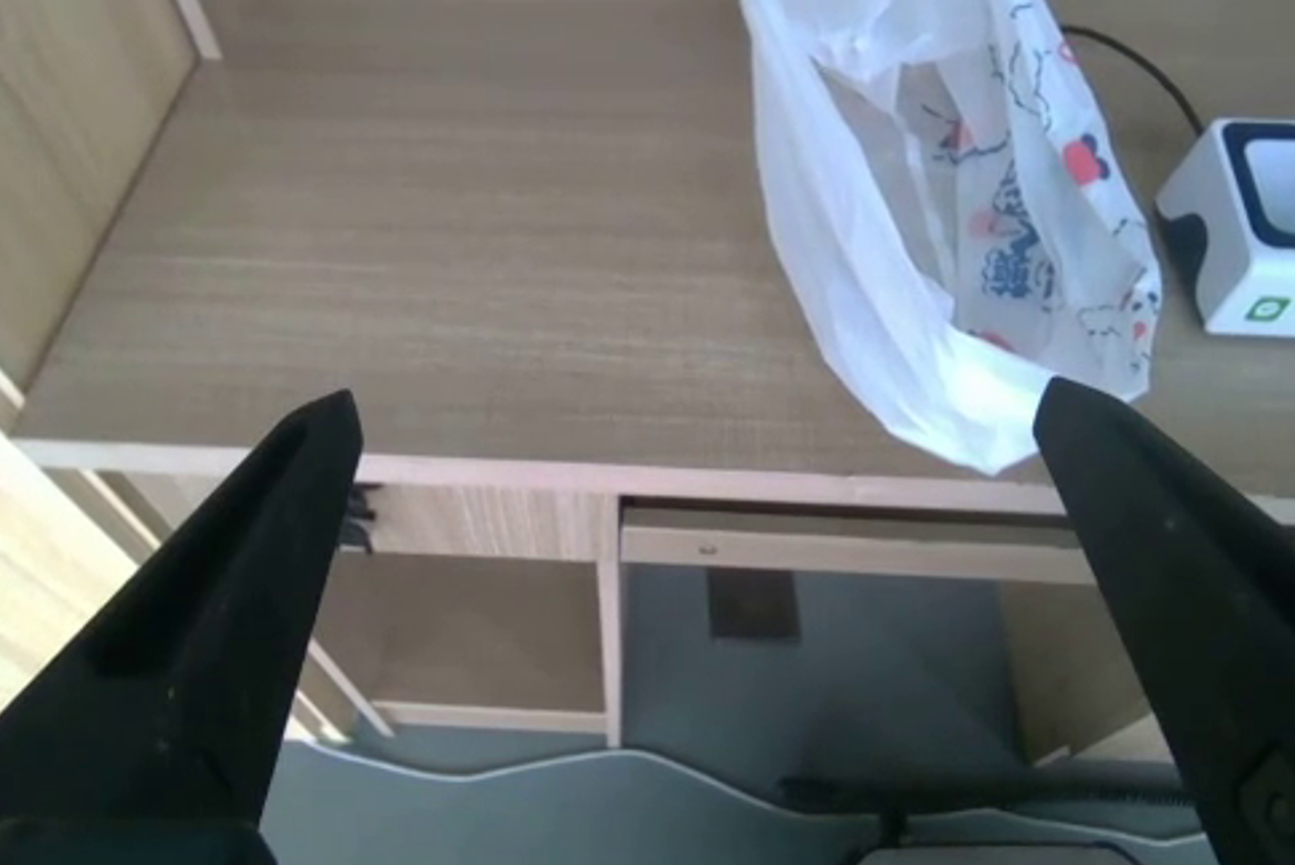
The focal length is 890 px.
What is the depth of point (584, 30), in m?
0.642
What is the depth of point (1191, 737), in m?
0.095
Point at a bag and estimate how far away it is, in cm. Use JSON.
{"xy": [953, 218], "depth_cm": 53.0}
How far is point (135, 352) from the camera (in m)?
0.479
